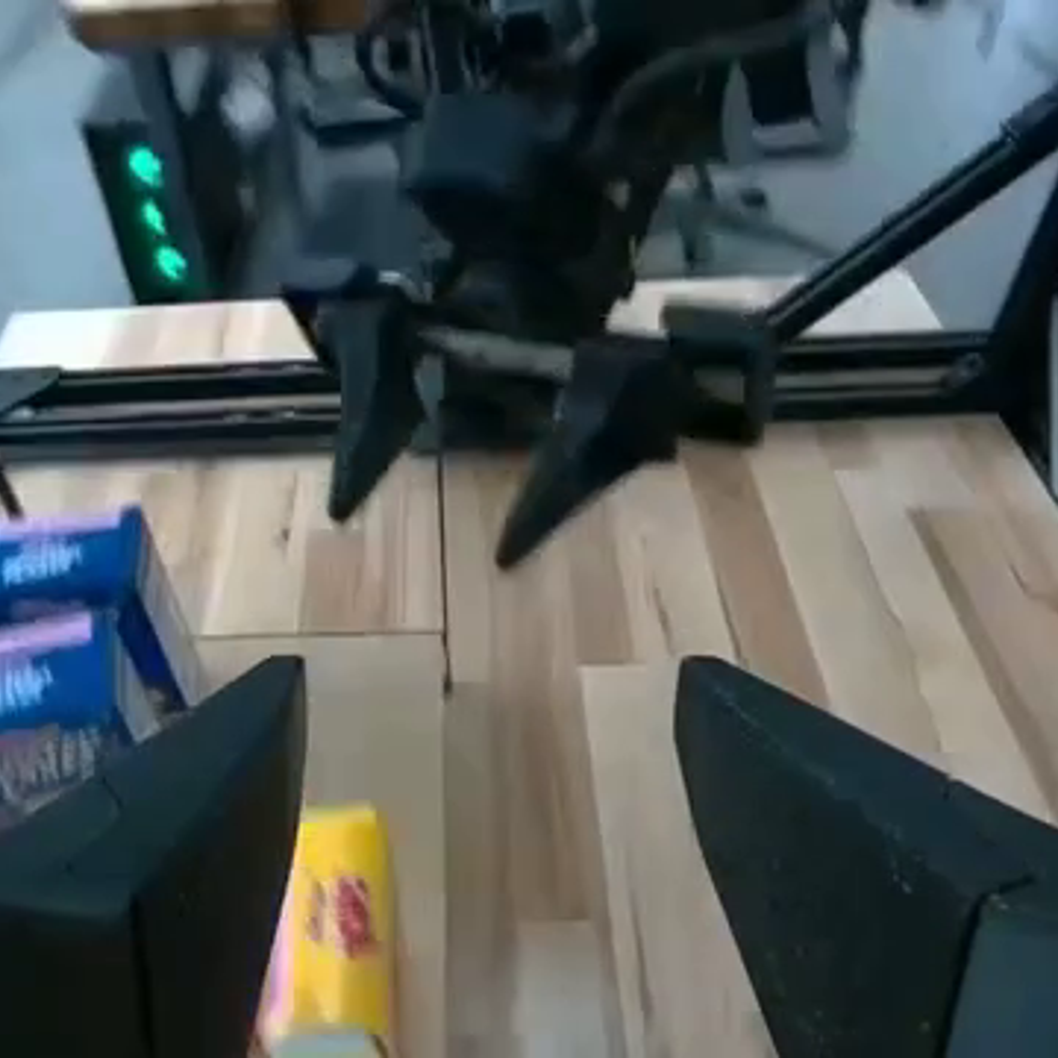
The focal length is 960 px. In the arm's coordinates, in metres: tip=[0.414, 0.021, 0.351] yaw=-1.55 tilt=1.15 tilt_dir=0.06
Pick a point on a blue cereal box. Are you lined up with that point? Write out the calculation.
Blue cereal box: pixel (36, 703)
Spot straight below the gripper: below the picture
Gap right in the picture ≈ -0.169 m
Gap up in the picture ≈ 0.143 m
Picture right, in the arm's axes = (cos(yaw), sin(yaw)) = (cos(-1.55), sin(-1.55)) = (0.021, -1.000)
Picture up, in the arm's axes = (-sin(yaw), cos(yaw)) = (1.000, 0.021)
Move = gap right · picture right + gap up · picture up = -0.169 · (0.021, -1.000) + 0.143 · (1.000, 0.021) = (0.139, 0.172) m
New position = tip + move = (0.414, 0.021) + (0.139, 0.172) = (0.553, 0.193) m
Distance to move = √(0.139² + 0.172²) = 0.221 m
Lined up (within 0.02 m)? 0.221 ≥ 0.02, so no
